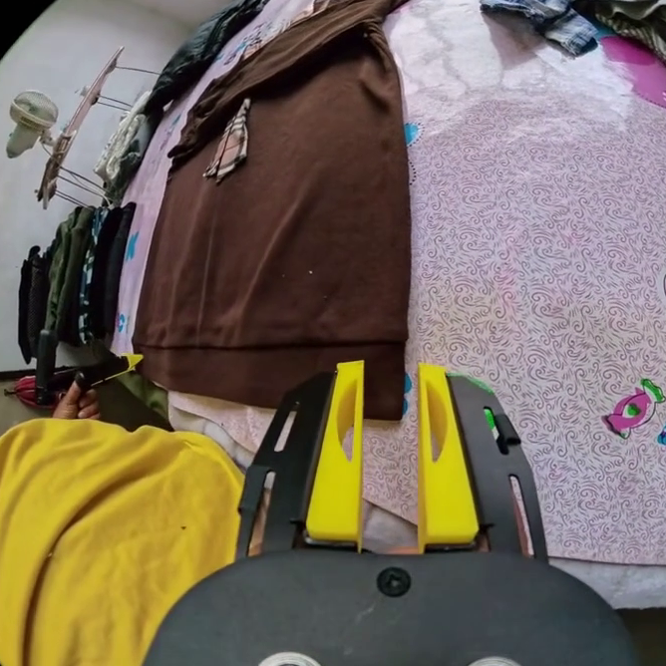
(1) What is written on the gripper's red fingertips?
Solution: The fingertips are yellow, with no visible writing.
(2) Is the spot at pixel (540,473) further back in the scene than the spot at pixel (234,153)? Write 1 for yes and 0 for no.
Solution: 0
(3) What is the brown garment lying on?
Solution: The brown garment is lying on a pale pink patterned sheet.
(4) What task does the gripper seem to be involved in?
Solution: Folding clothes
